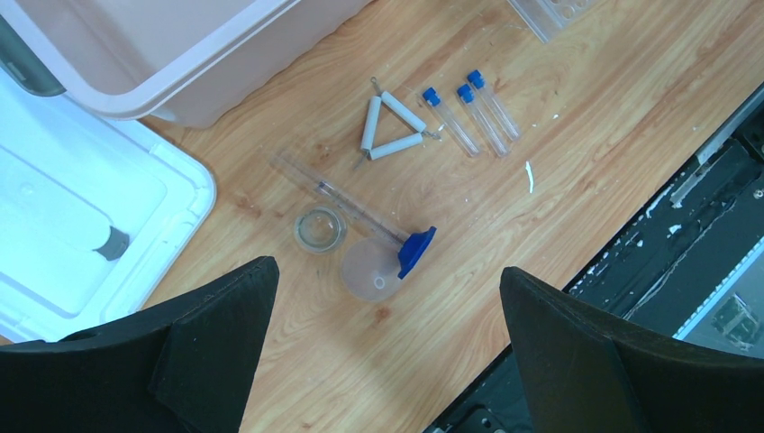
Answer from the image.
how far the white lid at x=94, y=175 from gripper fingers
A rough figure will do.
14 inches
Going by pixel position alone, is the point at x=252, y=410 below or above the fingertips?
below
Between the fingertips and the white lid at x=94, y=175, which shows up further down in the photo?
the fingertips
